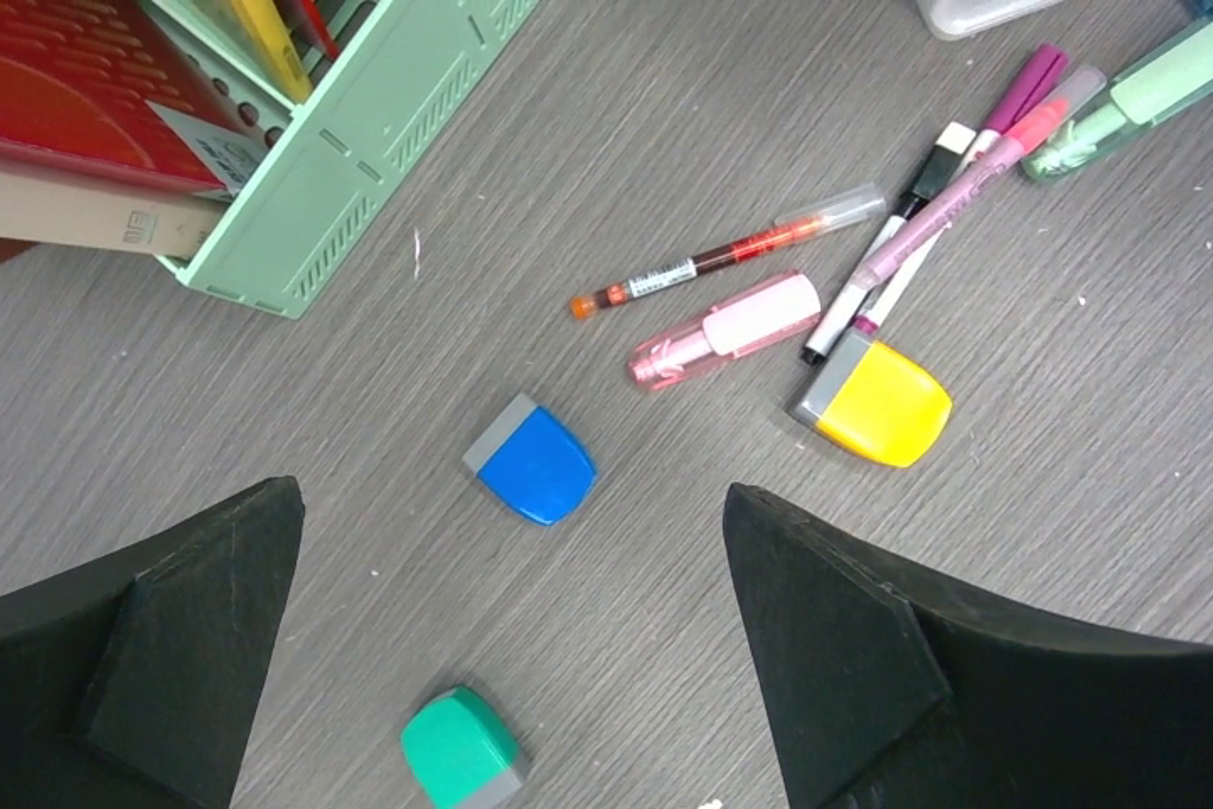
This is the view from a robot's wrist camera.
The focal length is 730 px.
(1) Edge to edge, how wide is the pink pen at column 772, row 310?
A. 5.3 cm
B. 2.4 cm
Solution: B. 2.4 cm
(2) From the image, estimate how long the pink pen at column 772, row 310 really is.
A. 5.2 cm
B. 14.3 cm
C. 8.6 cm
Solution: C. 8.6 cm
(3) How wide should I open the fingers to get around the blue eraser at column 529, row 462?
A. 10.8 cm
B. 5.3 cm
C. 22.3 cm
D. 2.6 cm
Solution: B. 5.3 cm
